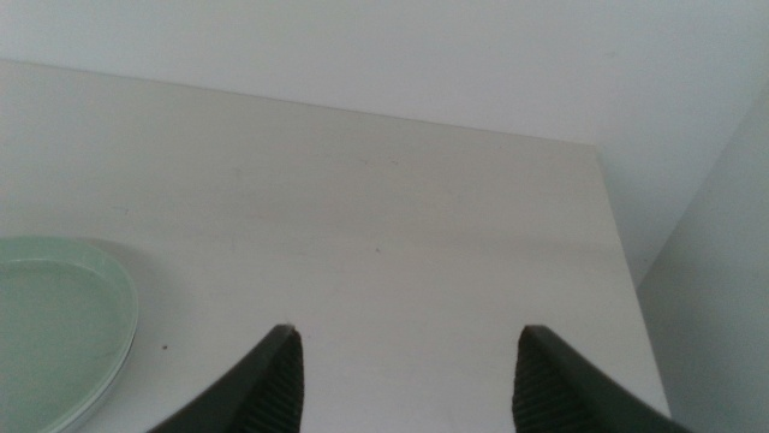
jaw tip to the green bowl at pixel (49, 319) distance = 36.0 centimetres
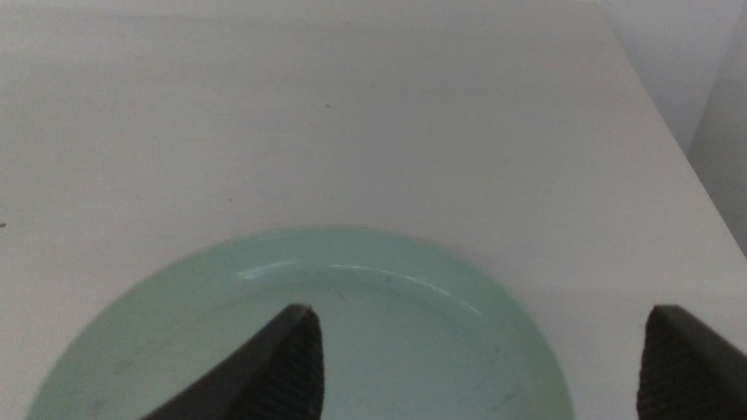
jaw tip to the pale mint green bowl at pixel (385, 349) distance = 15.9 centimetres
